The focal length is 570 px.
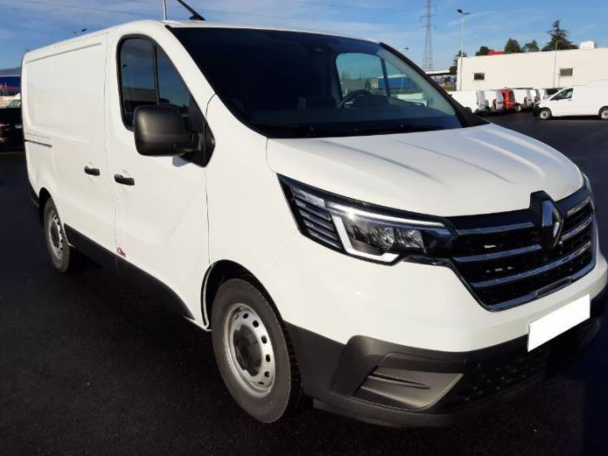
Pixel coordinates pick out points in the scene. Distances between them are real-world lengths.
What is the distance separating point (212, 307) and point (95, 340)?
138 centimetres

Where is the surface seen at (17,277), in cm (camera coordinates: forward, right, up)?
(537, -271, -47)

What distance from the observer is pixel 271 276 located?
8.12 ft

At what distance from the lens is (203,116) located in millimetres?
2876

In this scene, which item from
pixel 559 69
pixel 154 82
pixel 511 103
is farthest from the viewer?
pixel 559 69

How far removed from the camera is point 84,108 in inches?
160

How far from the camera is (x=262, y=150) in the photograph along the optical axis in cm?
257

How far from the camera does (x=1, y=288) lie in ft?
16.6

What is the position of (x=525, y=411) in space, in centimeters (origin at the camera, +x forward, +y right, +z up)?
(301, 117, -97)

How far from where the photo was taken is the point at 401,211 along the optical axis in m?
2.22

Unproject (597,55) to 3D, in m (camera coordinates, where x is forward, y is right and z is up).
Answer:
(51.47, 26.66, 15.68)

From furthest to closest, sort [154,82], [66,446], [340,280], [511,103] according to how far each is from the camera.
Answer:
[511,103], [154,82], [66,446], [340,280]

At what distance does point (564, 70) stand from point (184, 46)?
5791 centimetres

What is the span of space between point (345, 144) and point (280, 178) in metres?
0.41

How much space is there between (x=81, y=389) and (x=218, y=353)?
895 mm

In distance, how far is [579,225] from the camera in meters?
2.71

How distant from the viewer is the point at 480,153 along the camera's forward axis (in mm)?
2759

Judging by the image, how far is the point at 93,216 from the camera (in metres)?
4.17

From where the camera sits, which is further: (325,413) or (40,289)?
(40,289)

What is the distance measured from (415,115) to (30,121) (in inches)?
154

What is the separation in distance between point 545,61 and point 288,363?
193 feet

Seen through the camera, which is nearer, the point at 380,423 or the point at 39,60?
the point at 380,423

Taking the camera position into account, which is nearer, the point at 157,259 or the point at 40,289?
the point at 157,259
